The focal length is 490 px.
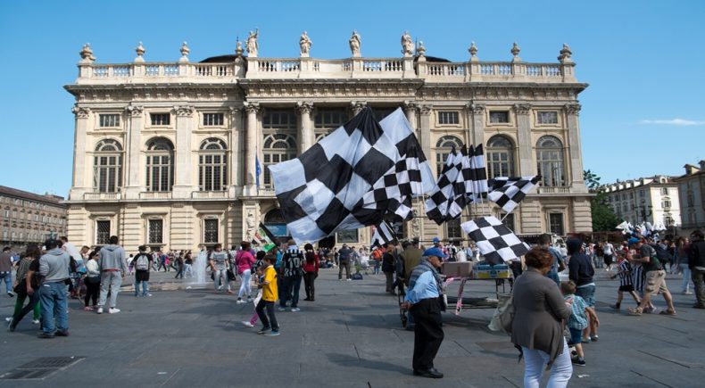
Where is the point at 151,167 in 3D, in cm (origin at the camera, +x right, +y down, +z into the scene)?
(-1621, -216, 3947)

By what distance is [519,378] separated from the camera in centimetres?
625

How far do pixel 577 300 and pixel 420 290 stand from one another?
102 inches

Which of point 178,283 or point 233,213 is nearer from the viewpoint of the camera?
point 178,283

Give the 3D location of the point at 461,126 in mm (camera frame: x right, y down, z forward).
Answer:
(9089, -5639, 40750)

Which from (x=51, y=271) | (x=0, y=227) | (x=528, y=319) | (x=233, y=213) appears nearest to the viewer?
(x=528, y=319)

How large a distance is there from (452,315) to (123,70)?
38.0m

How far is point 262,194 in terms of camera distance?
3797 centimetres

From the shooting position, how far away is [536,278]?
4.91 metres

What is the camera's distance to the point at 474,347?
8188 mm

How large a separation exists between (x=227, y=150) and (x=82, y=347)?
32.4 metres

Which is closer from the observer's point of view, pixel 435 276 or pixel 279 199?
pixel 435 276

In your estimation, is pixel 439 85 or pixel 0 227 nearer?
pixel 439 85

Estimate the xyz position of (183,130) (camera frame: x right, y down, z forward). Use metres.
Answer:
(-13.52, -5.07, 39.19)

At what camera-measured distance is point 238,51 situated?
41.2 meters

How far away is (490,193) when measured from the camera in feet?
46.5

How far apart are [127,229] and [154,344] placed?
32691mm

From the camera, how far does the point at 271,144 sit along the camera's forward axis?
131 feet

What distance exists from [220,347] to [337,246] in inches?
1187

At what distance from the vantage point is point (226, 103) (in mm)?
39906

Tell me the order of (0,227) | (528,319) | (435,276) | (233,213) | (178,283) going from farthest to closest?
1. (0,227)
2. (233,213)
3. (178,283)
4. (435,276)
5. (528,319)

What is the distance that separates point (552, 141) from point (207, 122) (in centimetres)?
2883

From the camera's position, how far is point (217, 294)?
58.0ft
